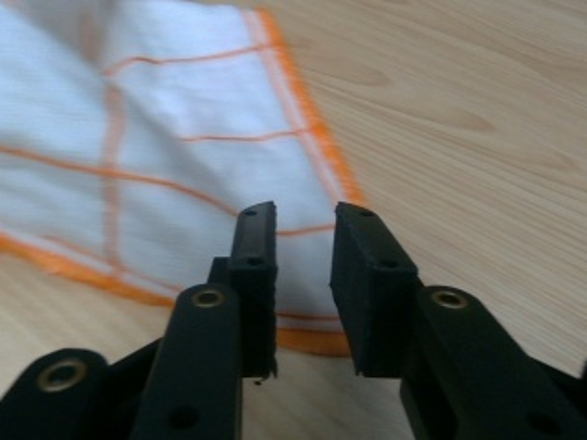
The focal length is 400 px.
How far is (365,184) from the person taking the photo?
0.158 metres

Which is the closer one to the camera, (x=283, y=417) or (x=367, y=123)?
(x=283, y=417)

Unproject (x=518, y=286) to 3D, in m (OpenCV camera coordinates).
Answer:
(0.077, 0.023, 0.142)

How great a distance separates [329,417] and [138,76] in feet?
0.518

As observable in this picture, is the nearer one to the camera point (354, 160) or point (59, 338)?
point (59, 338)

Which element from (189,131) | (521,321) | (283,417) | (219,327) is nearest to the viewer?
(219,327)

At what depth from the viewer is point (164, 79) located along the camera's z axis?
0.175 m

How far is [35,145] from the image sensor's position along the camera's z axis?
137 millimetres

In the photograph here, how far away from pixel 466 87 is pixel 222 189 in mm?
126

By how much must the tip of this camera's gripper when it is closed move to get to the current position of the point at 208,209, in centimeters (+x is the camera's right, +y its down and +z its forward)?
(-2.9, -1.0, 1.8)

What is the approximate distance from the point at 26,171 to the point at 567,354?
0.190 metres

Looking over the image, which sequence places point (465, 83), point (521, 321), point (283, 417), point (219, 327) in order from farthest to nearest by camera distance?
point (465, 83)
point (521, 321)
point (283, 417)
point (219, 327)

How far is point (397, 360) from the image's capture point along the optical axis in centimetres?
7.8

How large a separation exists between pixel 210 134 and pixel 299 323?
0.277 feet

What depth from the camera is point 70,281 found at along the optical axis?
127mm

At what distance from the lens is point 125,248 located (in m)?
0.132

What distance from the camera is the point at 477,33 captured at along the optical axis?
0.695 ft

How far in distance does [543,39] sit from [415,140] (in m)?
0.107

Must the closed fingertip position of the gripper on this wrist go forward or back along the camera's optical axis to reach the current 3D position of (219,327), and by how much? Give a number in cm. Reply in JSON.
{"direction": "back", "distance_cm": 5.1}

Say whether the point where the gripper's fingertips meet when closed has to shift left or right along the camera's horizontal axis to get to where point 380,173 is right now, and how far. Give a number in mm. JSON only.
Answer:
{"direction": "right", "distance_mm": 33}

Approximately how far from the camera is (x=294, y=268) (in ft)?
0.411

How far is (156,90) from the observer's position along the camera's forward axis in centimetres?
17.1

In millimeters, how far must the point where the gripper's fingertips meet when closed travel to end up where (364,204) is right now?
49

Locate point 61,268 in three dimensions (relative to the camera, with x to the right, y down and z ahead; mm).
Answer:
(-78, 16, 128)

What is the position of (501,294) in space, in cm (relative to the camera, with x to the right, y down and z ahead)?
(7.0, 2.5, 14.0)

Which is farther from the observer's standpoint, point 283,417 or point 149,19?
point 149,19

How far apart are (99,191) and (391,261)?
0.106m
